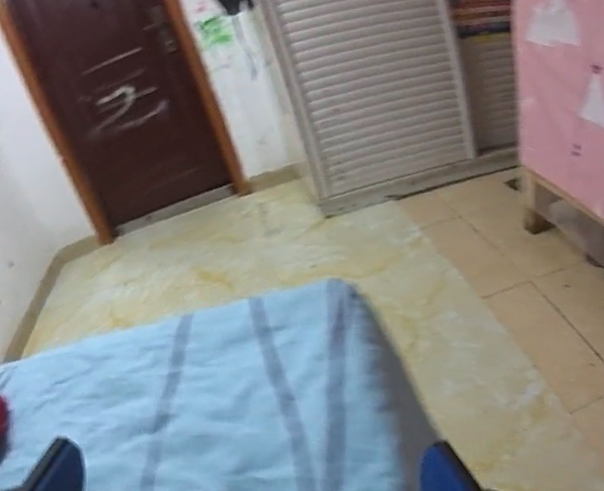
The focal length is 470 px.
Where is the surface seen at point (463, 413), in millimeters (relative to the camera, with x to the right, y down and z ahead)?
(400, 391, 1037)

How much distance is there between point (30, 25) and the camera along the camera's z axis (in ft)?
6.51

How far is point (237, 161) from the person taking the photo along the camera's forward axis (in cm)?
250.6

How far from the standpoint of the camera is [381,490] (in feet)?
0.54

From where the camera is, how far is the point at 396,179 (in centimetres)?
205.3

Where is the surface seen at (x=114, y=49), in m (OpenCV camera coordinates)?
(-0.938, -1.069, 2.177)

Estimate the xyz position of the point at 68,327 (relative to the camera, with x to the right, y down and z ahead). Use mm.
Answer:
(-1030, 337, 1868)

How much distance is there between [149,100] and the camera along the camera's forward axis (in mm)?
2334

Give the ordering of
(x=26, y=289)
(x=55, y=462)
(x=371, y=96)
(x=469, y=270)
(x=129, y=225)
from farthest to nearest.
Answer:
(x=129, y=225) → (x=26, y=289) → (x=371, y=96) → (x=469, y=270) → (x=55, y=462)

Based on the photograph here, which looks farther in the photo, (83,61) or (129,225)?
(129,225)

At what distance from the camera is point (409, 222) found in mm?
1882

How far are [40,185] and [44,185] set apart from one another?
0.076ft

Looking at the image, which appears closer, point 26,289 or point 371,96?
point 371,96

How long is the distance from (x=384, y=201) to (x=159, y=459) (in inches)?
77.26

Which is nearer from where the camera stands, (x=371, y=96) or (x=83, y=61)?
(x=371, y=96)

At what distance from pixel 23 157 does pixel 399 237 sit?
6.546 ft

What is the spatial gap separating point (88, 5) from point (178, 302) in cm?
164.8

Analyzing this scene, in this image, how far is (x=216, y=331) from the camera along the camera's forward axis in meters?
0.28

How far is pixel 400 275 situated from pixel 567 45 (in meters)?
0.95

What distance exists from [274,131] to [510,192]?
125.0 cm

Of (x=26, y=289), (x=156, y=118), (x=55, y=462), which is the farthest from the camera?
(x=156, y=118)

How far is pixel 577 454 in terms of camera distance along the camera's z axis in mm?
843

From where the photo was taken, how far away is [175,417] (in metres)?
0.22
